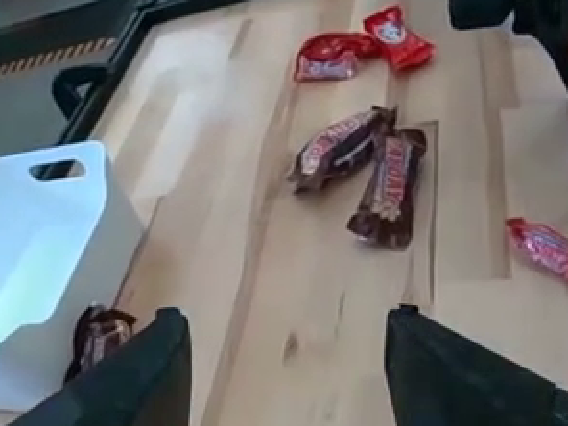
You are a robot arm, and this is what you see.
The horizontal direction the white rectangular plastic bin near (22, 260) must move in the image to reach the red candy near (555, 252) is right.
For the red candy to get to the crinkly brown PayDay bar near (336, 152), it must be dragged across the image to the left.
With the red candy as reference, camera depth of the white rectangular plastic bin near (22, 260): farther.
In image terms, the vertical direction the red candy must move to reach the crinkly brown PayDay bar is up.
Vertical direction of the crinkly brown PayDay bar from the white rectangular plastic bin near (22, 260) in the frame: up
